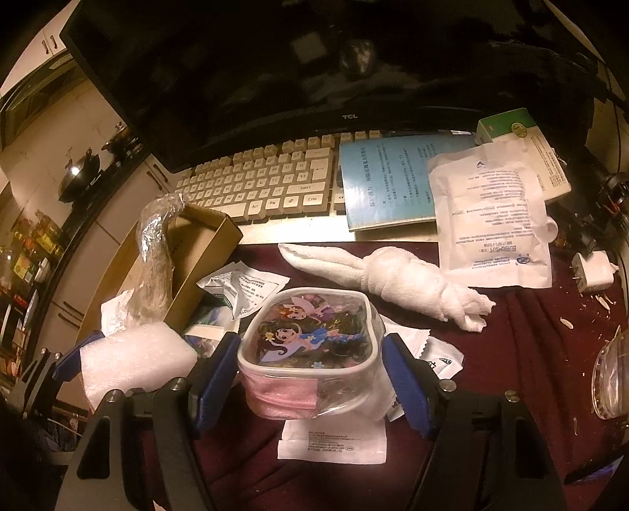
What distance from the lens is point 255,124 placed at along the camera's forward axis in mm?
291

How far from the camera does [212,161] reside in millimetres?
353

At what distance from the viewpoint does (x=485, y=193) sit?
16.5cm

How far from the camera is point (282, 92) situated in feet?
0.79

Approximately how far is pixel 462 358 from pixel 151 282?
0.30m

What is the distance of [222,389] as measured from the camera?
3.31 inches

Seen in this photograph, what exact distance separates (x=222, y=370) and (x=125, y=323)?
0.23 metres

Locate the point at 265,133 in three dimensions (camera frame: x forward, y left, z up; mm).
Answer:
(304, 64, 198)

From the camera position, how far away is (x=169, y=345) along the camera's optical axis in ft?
0.45

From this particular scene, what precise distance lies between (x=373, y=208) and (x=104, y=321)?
0.37 meters

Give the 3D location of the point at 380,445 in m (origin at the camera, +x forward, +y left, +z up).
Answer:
(0.134, -0.050, -0.123)

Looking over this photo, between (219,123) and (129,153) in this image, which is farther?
(129,153)

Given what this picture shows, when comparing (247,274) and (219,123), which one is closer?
(247,274)

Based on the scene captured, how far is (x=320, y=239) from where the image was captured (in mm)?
257

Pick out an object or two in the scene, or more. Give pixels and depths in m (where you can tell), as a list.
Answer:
- keyboard [267, 177]: 0.302 m
- blue booklet [385, 181]: 0.226 m
- green box [507, 124]
- clear cartoon-printed pouch [310, 353]
- dark monitor [314, 59]
- rolled white towel [397, 279]: 0.167 m

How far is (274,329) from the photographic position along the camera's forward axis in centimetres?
12.0

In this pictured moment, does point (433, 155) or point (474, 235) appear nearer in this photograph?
point (474, 235)

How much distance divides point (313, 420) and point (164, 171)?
130.4 centimetres
